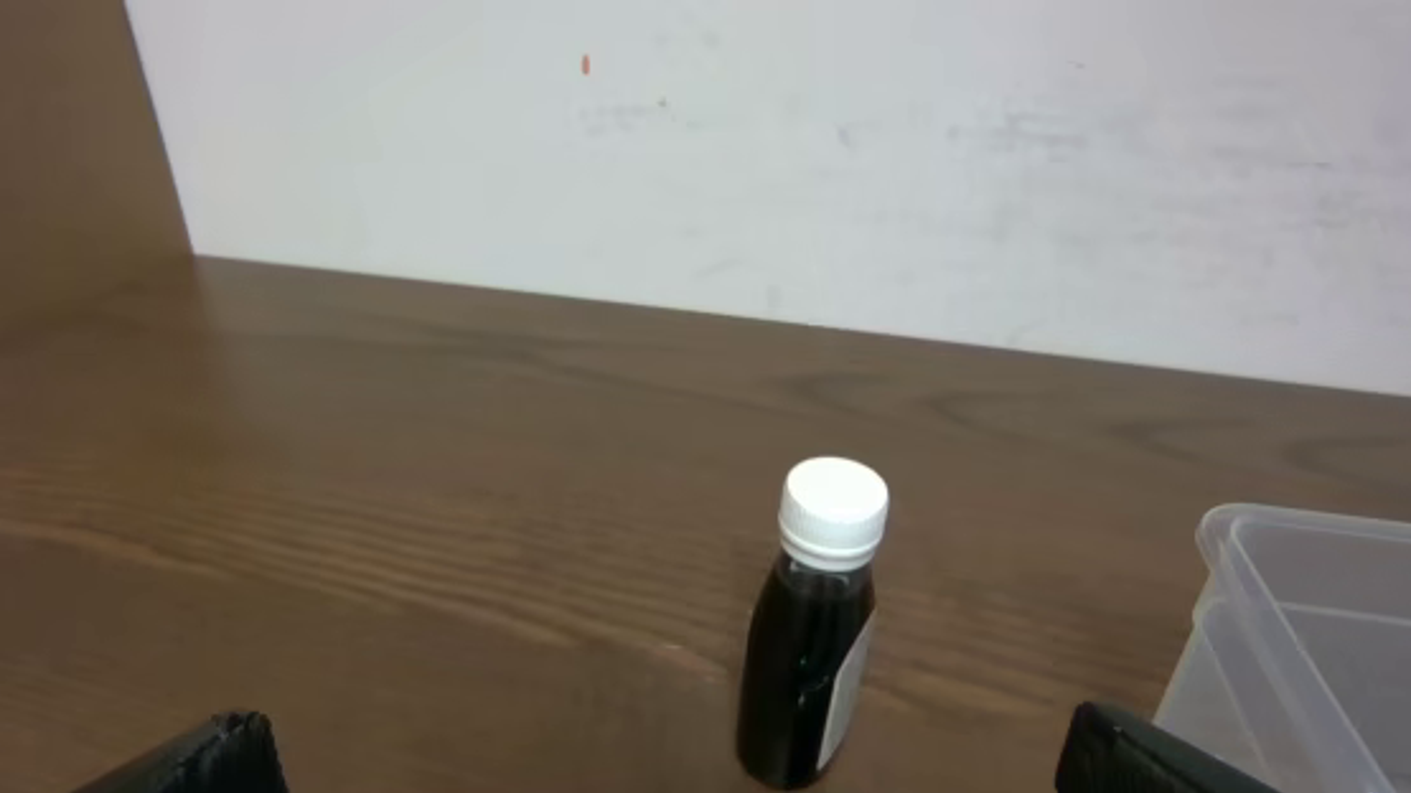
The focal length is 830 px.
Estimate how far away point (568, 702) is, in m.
0.31
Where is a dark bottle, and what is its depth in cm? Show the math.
Position in the image: (812, 613)
Endpoints: (757, 610), (868, 637)
Apparent size = sqrt((868 - 757)^2 + (637 - 610)^2) = 114 px
Physical size ≈ 3.4 cm
Depth = focal length * physical size / apparent size = 830 * 3.4 / 114 = 24.8 cm
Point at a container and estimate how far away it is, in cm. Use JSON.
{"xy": [1315, 682], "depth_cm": 19.5}
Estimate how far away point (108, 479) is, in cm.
42.4
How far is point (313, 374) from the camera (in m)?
0.53
